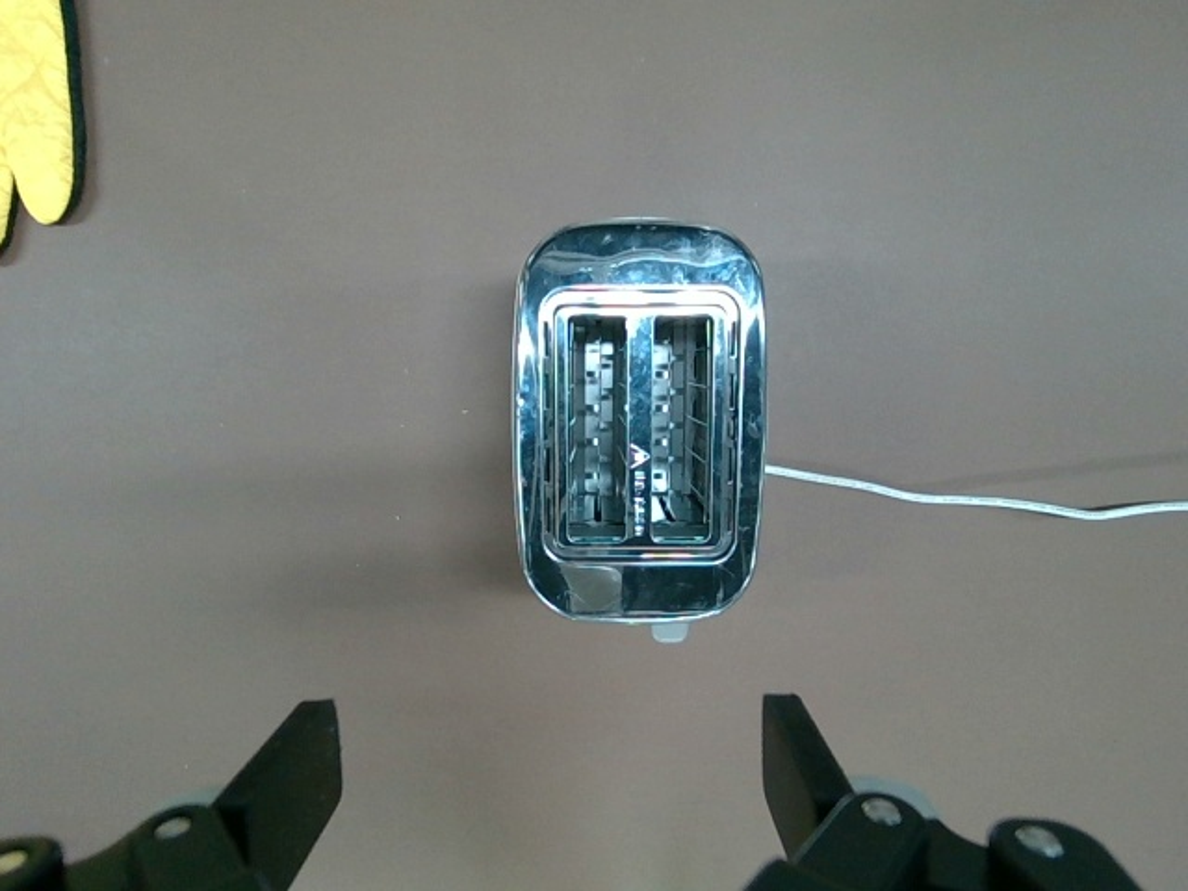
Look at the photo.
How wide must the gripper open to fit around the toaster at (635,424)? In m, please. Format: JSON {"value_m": 0.154}
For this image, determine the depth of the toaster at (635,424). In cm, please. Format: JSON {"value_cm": 43.7}
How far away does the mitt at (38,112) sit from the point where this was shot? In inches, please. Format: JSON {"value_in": 22.1}
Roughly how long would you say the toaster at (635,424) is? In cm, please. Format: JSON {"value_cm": 24.5}
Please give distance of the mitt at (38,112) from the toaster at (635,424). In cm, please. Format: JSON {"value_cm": 54.2}
